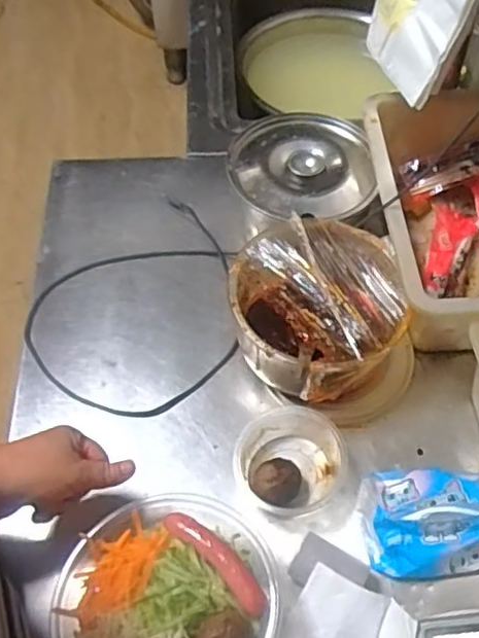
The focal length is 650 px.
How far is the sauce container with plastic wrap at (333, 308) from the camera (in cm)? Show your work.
Opposite edges: (335, 219), (336, 425)
Physical size ≈ 21.3 cm
Apparent size = sqrt((336 - 335)^2 + (425 - 219)^2) = 206 px
Depth = focal length * physical size / apparent size = 650 * 21.3 / 206 = 67.2 cm
